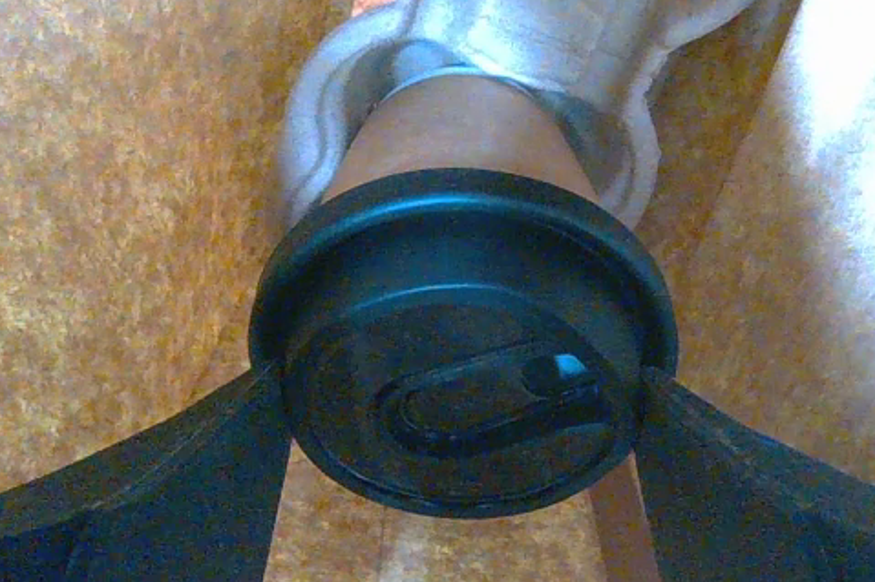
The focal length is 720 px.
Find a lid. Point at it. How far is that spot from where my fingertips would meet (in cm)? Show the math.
Where the fingertips would meet: pixel (461, 383), depth: about 14.9 cm
Lid: pixel (464, 322), depth: about 12.3 cm
Ahead = object depth - fingertip depth = 12.3 - 14.9 = -2.6 cm
Right of the fingertips: about 0.1 cm
Down from the fingertips: about -1.4 cm
Total distance = sqrt(ahead^2 + right^2 + down^2) = sqrt((-2.6)^2 + 0.1^2 + (-1.4)^2) = 3.0 cm
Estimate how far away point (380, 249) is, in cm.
12.7
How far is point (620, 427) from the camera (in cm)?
13.2
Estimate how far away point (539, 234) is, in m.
0.130
